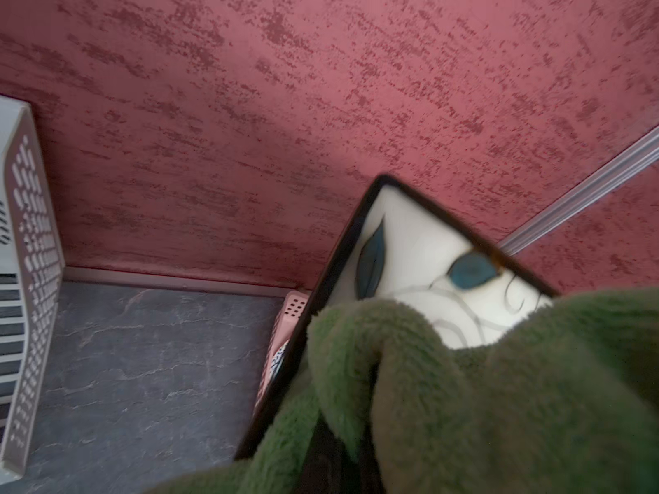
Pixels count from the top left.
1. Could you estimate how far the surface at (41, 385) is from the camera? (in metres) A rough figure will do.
0.38
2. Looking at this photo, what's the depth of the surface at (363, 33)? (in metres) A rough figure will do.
0.28
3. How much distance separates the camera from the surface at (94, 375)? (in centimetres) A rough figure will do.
41
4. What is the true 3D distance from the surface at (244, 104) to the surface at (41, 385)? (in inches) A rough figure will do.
17
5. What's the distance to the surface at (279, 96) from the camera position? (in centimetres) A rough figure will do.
32
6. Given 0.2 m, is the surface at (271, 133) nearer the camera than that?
no
